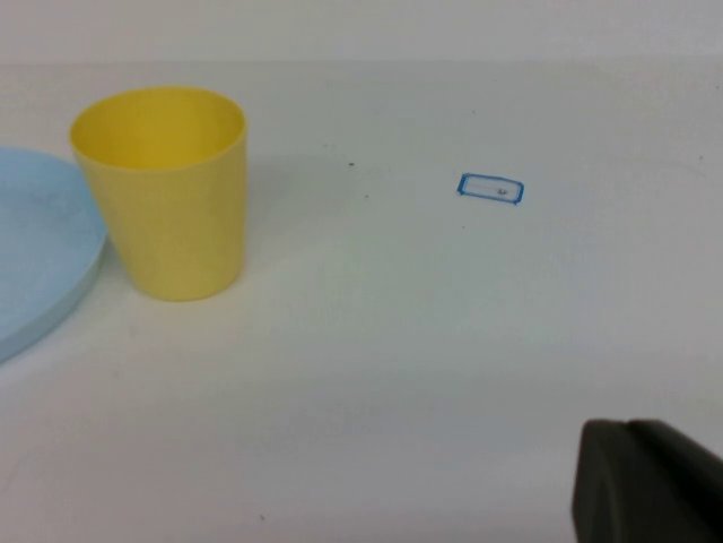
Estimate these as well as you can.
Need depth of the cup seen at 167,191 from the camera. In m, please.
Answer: 0.293 metres
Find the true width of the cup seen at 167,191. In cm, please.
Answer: 6.6 centimetres
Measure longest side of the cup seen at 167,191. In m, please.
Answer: 0.102 metres
